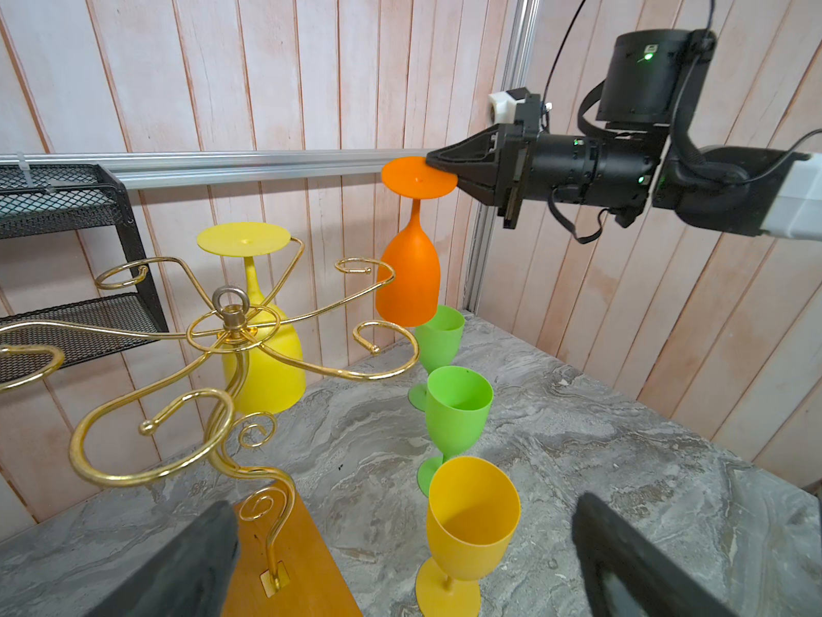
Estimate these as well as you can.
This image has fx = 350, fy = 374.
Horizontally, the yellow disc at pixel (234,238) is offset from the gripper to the left.
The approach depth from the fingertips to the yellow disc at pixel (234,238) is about 21.3 cm.
